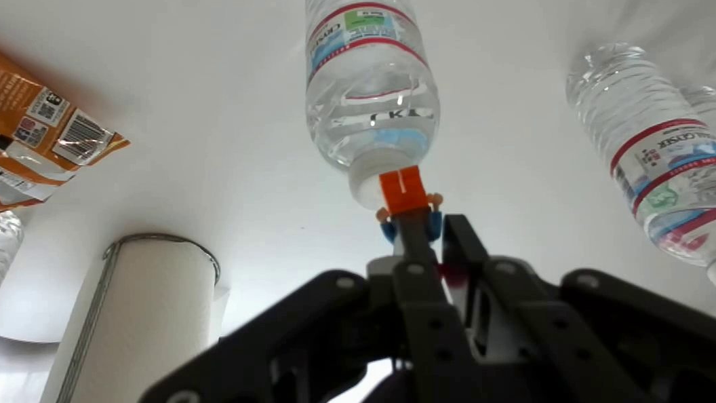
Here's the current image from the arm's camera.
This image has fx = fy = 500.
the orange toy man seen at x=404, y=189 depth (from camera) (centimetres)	19
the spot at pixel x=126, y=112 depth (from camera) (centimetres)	41
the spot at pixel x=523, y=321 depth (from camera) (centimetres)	10
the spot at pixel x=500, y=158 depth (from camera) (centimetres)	47
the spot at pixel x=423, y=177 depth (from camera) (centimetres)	49
